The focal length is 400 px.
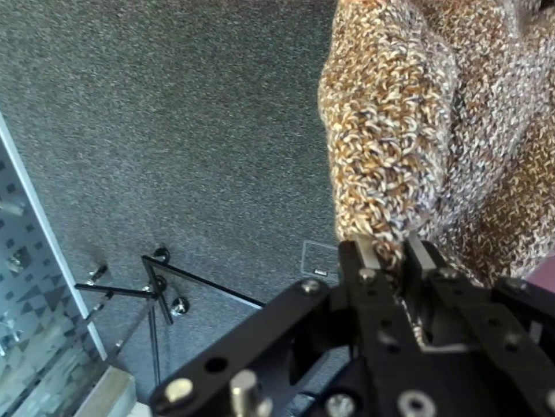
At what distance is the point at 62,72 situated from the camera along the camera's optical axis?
64.60 inches

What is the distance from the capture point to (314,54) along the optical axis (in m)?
1.272

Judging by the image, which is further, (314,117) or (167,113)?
(167,113)

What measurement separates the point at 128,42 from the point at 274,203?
0.807 m

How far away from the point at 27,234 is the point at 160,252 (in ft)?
2.431

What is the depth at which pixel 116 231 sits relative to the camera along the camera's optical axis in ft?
6.965

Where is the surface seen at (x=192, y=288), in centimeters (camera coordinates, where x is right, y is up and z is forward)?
(-46.5, -44.2, 222.5)

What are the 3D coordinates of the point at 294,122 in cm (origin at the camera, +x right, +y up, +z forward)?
(6.4, 31.2, 143.5)

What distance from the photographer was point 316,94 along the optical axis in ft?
4.427

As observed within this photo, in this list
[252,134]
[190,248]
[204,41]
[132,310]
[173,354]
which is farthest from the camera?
[173,354]

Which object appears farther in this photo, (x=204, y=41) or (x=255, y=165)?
(x=255, y=165)

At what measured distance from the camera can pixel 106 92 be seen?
64.00 inches

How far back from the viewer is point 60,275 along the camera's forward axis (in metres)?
2.458

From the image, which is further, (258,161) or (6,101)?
(6,101)

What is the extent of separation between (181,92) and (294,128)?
0.448m

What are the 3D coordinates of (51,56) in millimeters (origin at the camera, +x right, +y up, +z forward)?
(-875, 592, 1614)

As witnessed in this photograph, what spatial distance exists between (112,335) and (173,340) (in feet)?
1.584

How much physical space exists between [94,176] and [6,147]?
0.440 meters

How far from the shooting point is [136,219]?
6.623ft

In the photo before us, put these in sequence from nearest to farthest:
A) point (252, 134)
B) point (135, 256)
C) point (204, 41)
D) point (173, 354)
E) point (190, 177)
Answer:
point (204, 41) < point (252, 134) < point (190, 177) < point (135, 256) < point (173, 354)

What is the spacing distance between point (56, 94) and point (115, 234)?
744 millimetres

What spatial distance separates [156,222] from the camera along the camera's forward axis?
198.5 cm

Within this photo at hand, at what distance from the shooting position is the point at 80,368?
9.226 feet
